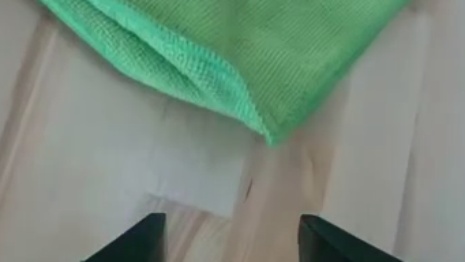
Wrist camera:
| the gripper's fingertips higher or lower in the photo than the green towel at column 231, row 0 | lower |
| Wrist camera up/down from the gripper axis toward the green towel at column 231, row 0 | up |
